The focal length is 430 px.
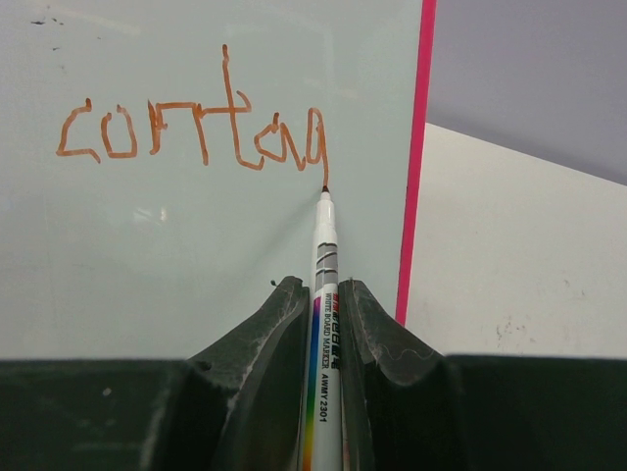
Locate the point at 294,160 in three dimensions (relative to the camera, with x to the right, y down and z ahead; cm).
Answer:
(-0.8, -3.4, 19.4)

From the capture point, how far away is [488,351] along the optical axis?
1.139ft

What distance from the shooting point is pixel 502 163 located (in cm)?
48.3

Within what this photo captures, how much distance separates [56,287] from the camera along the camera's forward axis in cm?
20.2

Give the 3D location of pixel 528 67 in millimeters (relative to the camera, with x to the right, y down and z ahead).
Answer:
(224, -175, 430)

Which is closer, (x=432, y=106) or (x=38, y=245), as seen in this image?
(x=38, y=245)

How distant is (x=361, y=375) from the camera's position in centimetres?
6.6

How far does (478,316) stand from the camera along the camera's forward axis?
1.199 ft

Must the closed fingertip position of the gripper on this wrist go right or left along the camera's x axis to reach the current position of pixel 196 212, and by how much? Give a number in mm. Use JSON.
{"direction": "left", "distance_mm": 57}

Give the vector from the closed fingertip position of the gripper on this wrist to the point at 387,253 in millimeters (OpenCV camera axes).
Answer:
(35, -9, 70)

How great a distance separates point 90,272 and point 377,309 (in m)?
0.152

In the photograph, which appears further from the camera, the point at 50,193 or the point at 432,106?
the point at 432,106

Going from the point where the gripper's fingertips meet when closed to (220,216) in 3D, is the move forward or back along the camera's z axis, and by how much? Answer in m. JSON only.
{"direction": "forward", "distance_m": 0.050}

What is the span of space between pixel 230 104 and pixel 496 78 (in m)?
0.376

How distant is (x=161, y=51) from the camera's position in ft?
0.555

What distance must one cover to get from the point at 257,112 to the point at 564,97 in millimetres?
405

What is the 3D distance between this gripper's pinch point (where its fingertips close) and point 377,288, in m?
0.084

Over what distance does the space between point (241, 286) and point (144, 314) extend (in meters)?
0.050

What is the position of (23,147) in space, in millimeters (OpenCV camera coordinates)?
(-118, -36, 176)

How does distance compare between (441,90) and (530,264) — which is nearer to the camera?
(530,264)

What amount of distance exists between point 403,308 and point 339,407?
5.38 inches

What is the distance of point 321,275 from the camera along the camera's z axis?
142 mm

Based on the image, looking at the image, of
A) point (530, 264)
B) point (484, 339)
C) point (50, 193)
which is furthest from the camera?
point (530, 264)

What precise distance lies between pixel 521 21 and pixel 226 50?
34.9 centimetres

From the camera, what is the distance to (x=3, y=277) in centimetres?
19.6

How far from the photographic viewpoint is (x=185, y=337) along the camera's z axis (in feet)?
0.732

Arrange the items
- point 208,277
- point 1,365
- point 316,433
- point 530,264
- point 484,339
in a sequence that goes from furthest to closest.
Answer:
point 530,264, point 484,339, point 208,277, point 316,433, point 1,365
